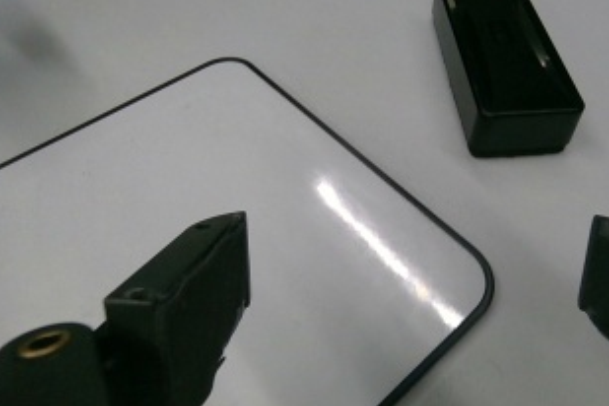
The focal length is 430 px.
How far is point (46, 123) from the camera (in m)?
0.231
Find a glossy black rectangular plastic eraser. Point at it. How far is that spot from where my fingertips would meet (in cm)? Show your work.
Where the fingertips would meet: pixel (405, 227), depth ≈ 11.2 cm
Glossy black rectangular plastic eraser: pixel (515, 93), depth ≈ 19.4 cm
Forward = object depth − fingertip depth = 19.4 − 11.2 = 8.2 cm
Right of the fingertips ≈ 5.6 cm
Down from the fingertips ≈ -5.6 cm
Total distance = √(forward² + right² + down²) = √(8.2² + 5.6² + (-5.6)²) = 11.4 cm
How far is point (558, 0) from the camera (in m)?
0.286
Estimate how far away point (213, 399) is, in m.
0.145
